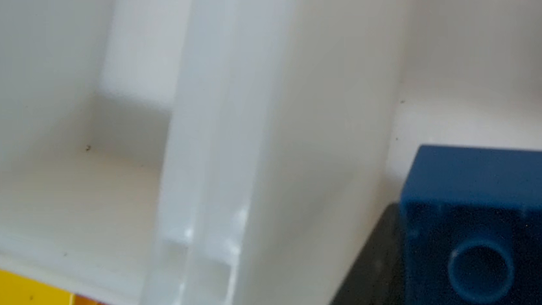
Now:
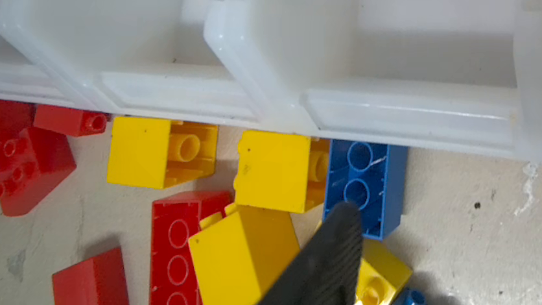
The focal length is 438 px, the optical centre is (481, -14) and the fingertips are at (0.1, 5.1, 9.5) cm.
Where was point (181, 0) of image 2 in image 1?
[101, 59]
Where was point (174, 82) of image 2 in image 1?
[79, 265]
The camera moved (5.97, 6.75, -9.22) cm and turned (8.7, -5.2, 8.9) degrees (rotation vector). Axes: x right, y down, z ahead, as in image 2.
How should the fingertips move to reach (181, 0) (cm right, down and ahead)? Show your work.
Same point in image 1: (101, 59)
Lens distortion: small
Without the rotation = (101, 59) rotated by (-8.7, 5.2, -8.9) degrees = (170, 176)
Disparity in y = 176 - 0 = 176 px
Pixels from centre = 176 - (-14) = 190 px
Depth = (focal length * move down - pixels from centre * move ahead) / disparity = (438 * 6.75 - 190 * (-9.22)) / 176 = (2956.5 - (-1751.8)) / 176 = 4708.3 / 176 = 26.8 cm
Right of the camera ≈ -18.5 cm
Down from the camera ≈ 0.8 cm
Offset = (right, down, depth) - fingertips = (-18.5, 0.8, 26.8) - (0.1, 5.1, 9.5) = (-18.6, -4.3, 17.3) cm
Between the fingers? no
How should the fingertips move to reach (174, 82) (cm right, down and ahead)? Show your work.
Same point in image 1: (79, 265)
Lens distortion: small
Without the rotation = (79, 265) rotated by (-8.7, 5.2, -8.9) degrees = (157, 404)
Disparity in y = 404 - 82 = 322 px
Pixels from centre = 404 - (-14) = 418 px
Depth = (focal length * move down - pixels from centre * move ahead) / disparity = (438 * 6.75 - 418 * (-9.22)) / 322 = (2956.5 - (-3853.96)) / 322 = 6810.46 / 322 = 21.2 cm
Right of the camera ≈ -15.0 cm
Down from the camera ≈ 4.3 cm
Offset = (right, down, depth) - fingertips = (-15.0, 4.3, 21.2) - (0.1, 5.1, 9.5) = (-15.1, -0.8, 11.7) cm
Between the fingers? no
